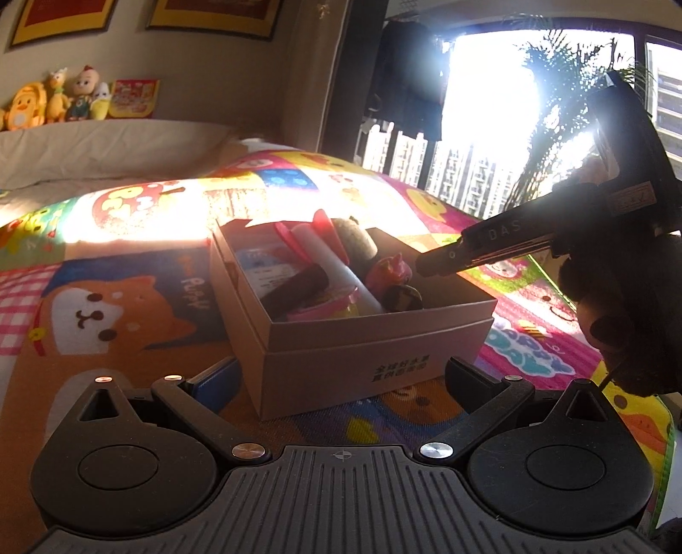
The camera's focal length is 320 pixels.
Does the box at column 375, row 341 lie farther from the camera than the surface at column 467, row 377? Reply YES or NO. YES
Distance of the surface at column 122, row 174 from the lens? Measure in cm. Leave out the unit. 107.8
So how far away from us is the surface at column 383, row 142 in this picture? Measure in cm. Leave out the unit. 363.7
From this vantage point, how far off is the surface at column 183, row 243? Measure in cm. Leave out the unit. 37.5
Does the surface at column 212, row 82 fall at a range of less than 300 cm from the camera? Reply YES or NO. YES
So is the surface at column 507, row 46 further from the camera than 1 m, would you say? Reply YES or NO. YES
